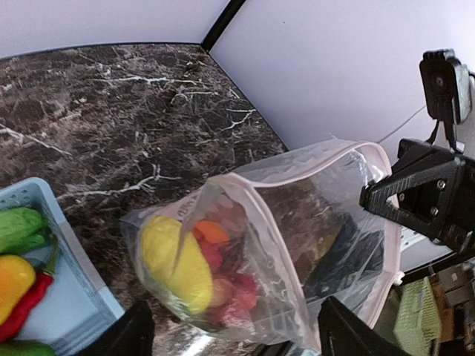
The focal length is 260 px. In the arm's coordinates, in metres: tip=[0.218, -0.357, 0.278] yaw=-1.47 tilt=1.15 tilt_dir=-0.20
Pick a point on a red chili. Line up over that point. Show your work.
Red chili: pixel (37, 291)
Where the gripper would land: (124, 325)
Error right in the picture ≈ -0.116 m
Error up in the picture ≈ 0.016 m
Picture right, in the arm's axes = (cos(yaw), sin(yaw)) = (cos(-1.47), sin(-1.47)) = (0.101, -0.995)
Picture up, in the arm's axes = (-sin(yaw), cos(yaw)) = (0.995, 0.101)
Move = error right × picture right + error up × picture up = -0.116 × (0.101, -0.995) + 0.016 × (0.995, 0.101) = (0.004, 0.117) m
New position = tip + move = (0.218, -0.357) + (0.004, 0.117) = (0.222, -0.240) m
Distance to move = √(0.004² + 0.117²) = 0.117 m
Already lined up (within 0.02 m)? 0.117 ≥ 0.02, so no
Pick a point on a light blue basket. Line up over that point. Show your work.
Light blue basket: pixel (78, 309)
Where the gripper would land: (124, 325)
Error right in the picture ≈ -0.063 m
Error up in the picture ≈ 0.008 m
Picture right, in the arm's axes = (cos(yaw), sin(yaw)) = (cos(-1.47), sin(-1.47)) = (0.101, -0.995)
Picture up, in the arm's axes = (-sin(yaw), cos(yaw)) = (0.995, 0.101)
Move = error right × picture right + error up × picture up = -0.063 × (0.101, -0.995) + 0.008 × (0.995, 0.101) = (0.002, 0.063) m
New position = tip + move = (0.218, -0.357) + (0.002, 0.063) = (0.220, -0.294) m
Distance to move = √(0.002² + 0.063²) = 0.063 m
Already lined up (within 0.02 m)? 0.063 ≥ 0.02, so no
